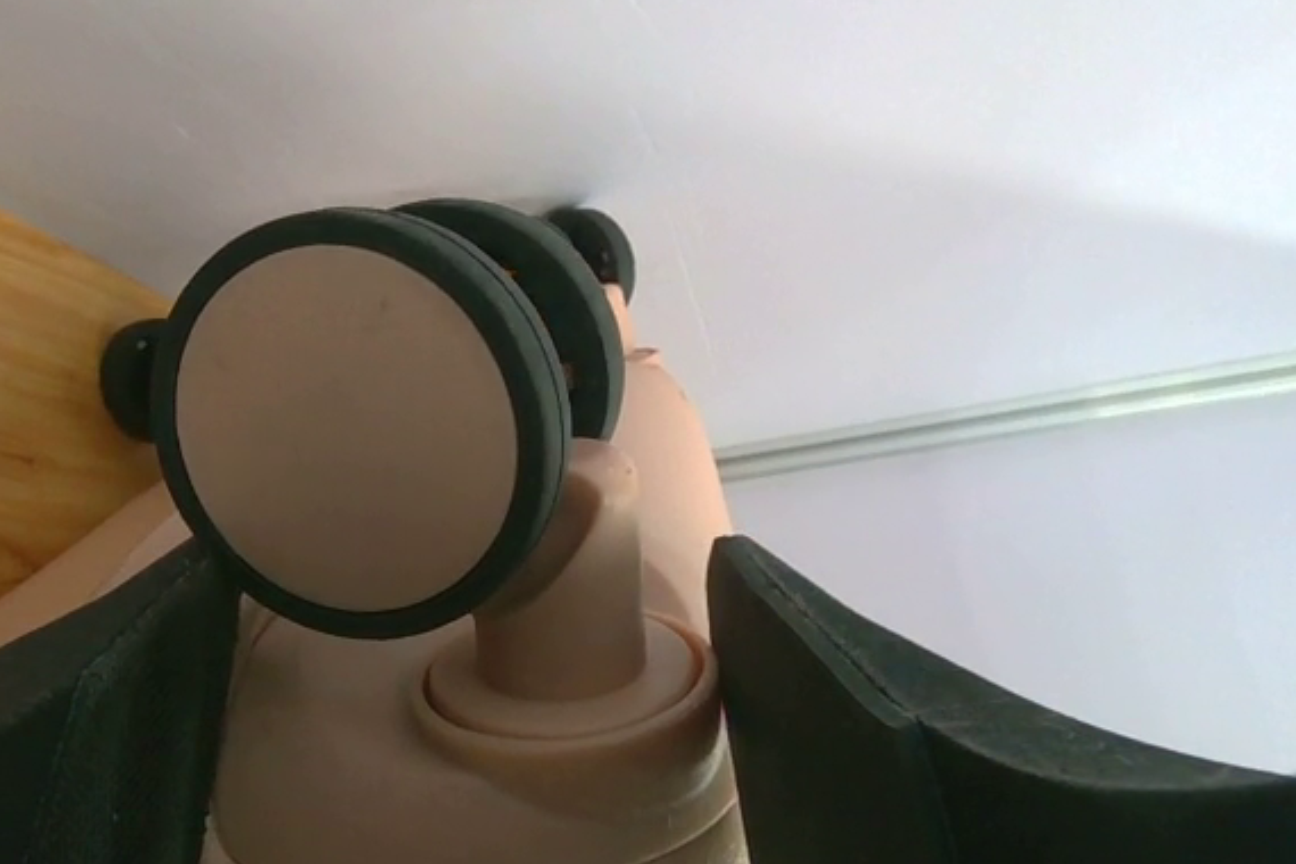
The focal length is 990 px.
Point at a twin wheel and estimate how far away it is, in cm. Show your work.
Location: (376, 369)
Edges: (276, 222), (536, 540)
Size in the image = √((536 − 276)² + (540 − 222)²) = 411 px
True size ≈ 4.5 cm
Depth = focal length × true size / size in the image = 990 × 4.5 / 411 = 10.8 cm
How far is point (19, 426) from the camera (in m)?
0.356
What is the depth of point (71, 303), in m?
0.396
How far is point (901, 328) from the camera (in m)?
0.672
